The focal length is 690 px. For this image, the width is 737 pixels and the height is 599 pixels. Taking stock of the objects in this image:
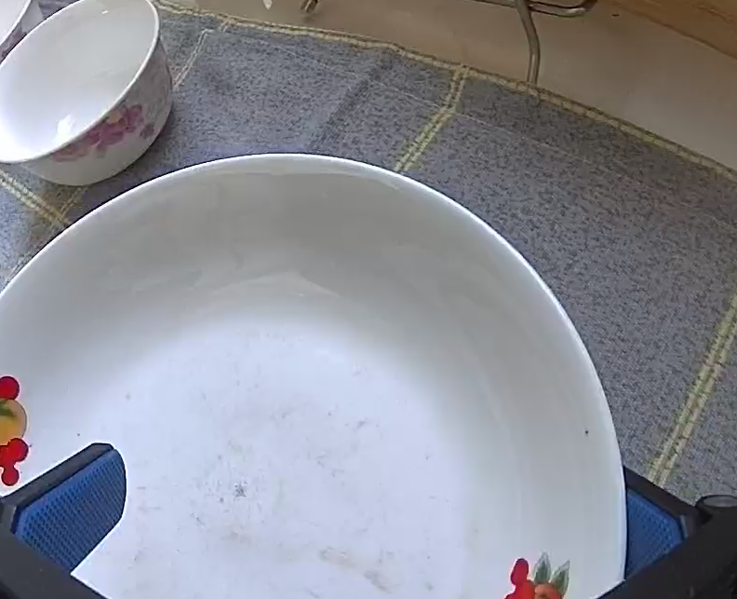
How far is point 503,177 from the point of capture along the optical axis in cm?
28.2

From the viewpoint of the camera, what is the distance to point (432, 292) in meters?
0.149

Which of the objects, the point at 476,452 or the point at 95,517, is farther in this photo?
the point at 476,452

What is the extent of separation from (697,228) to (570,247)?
52mm

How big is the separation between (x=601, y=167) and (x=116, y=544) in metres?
0.228

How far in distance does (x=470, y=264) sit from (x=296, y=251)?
0.044 m

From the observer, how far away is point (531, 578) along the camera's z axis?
0.403 feet

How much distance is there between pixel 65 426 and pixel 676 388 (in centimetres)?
19.5

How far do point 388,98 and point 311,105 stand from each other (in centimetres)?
3.9

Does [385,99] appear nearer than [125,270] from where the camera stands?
No

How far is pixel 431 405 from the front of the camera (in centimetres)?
15.1

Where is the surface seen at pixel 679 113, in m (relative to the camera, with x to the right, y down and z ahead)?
(0.136, -0.081, 0.273)

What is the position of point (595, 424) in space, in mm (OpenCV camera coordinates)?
(40, 22, 116)

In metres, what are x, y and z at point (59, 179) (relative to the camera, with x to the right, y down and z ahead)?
(-0.159, -0.062, 0.326)

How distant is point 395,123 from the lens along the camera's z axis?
0.311 metres

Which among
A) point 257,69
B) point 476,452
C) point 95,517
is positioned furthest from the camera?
point 257,69

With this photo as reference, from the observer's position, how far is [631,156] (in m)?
0.269

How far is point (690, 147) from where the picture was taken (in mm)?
264

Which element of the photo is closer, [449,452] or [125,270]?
[449,452]

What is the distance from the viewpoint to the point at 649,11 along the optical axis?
0.759 ft

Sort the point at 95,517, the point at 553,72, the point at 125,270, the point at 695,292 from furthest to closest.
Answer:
the point at 553,72
the point at 695,292
the point at 125,270
the point at 95,517

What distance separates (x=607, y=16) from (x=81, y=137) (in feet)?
0.850

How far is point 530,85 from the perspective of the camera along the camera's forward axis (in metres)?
0.295
